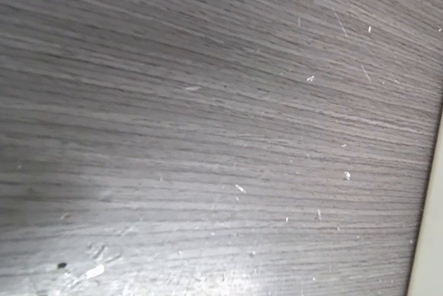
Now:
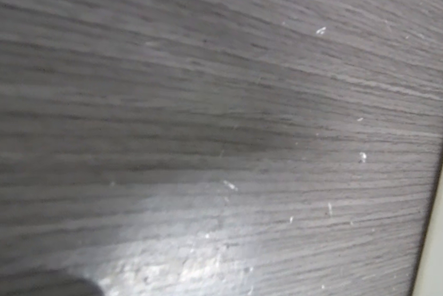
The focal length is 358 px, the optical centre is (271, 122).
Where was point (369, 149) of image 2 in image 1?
[352, 169]
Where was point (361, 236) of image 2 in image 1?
[347, 241]
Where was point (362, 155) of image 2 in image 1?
[347, 174]
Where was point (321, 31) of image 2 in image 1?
[310, 79]
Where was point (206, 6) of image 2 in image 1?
[227, 63]
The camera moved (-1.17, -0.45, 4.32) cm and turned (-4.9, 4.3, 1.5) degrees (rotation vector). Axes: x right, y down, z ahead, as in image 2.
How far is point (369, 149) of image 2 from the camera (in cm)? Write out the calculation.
Match in image 1: (352, 169)
Lens distortion: small
With the camera's turn undone = (352, 169) rotated by (4.9, -4.3, -1.5) degrees = (324, 136)
Parallax in x = 324 - 369 = -45 px
Pixels from centre = 324 - 271 = 53 px
Depth = (focal length * move right - pixels from centre * move ahead) / parallax = (358 * (-1.17) - 53 * 4.32) / (-45) = (-418.86 - 228.96) / (-45) = -647.82 / (-45) = 14.4 cm
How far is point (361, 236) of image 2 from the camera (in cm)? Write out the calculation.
Match in image 1: (347, 241)
Lens distortion: small, but non-square pixels can throw off triangulation
Depth by eye ≈ 15.5 cm
